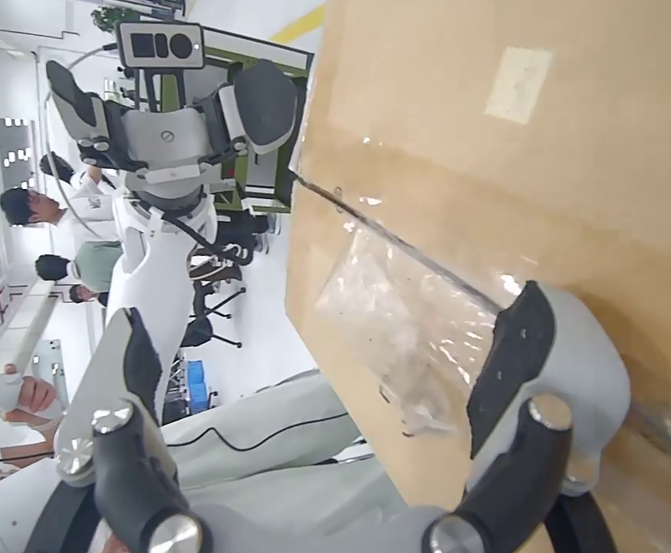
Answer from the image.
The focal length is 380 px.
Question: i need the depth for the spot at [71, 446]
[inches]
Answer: 3.0 in

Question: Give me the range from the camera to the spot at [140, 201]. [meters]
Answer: 0.313 m

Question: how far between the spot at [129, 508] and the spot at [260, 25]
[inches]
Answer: 124.4 in

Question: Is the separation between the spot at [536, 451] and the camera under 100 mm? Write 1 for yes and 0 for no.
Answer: 1

